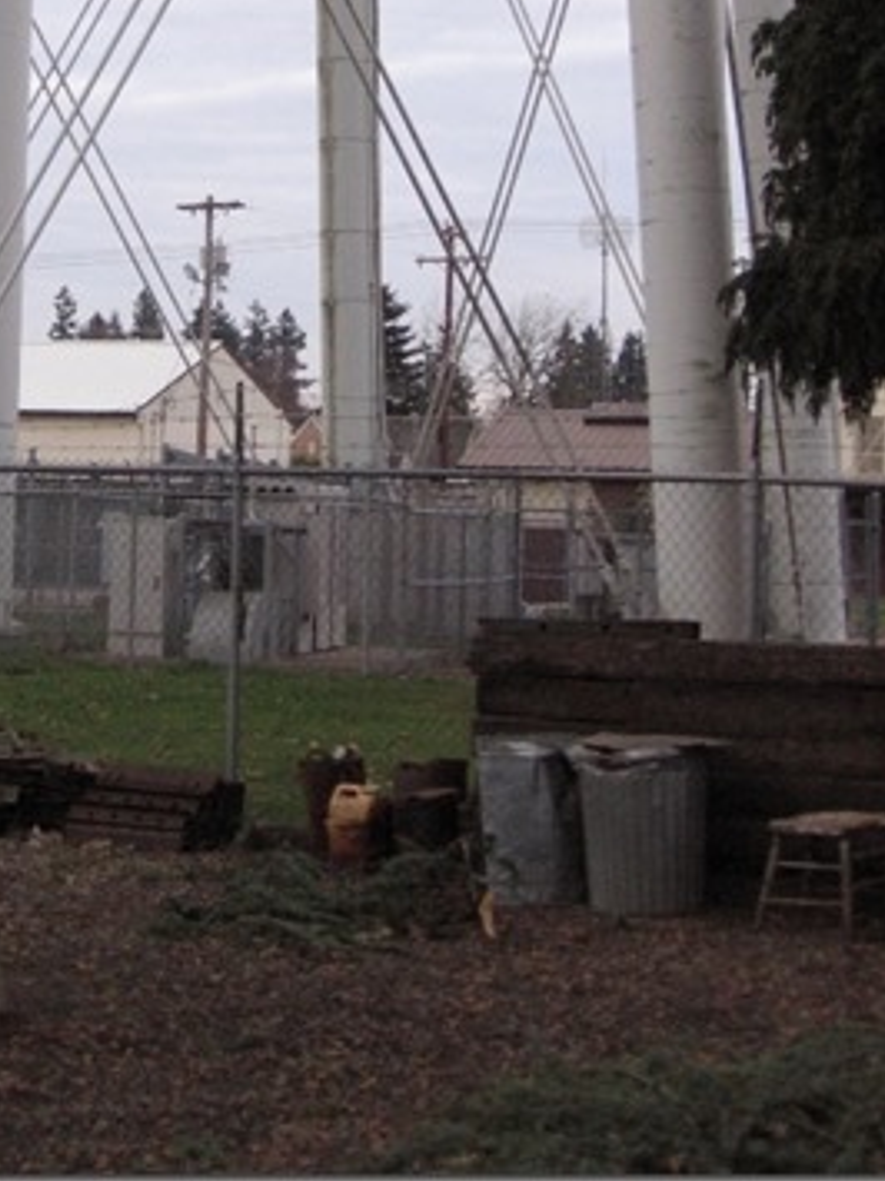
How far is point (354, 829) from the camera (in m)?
11.727
